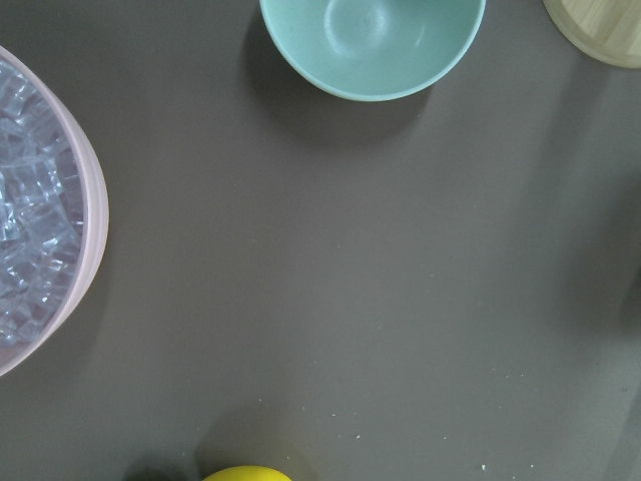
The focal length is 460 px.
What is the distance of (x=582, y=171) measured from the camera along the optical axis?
33.6cm

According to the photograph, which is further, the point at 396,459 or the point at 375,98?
the point at 396,459

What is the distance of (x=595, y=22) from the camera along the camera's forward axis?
31.9 centimetres

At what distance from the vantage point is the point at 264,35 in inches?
12.83

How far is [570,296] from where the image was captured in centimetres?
34.2

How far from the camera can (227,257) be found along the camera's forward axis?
0.335 metres

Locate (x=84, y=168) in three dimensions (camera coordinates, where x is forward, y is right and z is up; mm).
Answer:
(237, -122, 36)

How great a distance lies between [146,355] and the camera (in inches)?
13.31

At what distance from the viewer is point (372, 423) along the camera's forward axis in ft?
1.131

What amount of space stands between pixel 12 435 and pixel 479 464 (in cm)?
34.8

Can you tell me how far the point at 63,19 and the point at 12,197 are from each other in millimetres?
141

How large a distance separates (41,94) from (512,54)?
305 mm

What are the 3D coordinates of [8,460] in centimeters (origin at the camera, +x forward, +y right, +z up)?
(34.0, -23.2, -16.4)

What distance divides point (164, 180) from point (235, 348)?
0.131m

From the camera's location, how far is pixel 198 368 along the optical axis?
33.9 centimetres

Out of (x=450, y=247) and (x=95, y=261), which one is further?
(x=450, y=247)

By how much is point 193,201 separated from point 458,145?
7.64 inches

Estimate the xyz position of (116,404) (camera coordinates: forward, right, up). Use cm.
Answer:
(34.0, -15.1, -12.1)

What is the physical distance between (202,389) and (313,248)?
0.132m

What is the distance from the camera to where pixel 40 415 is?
0.339m

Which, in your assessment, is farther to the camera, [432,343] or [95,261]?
[432,343]
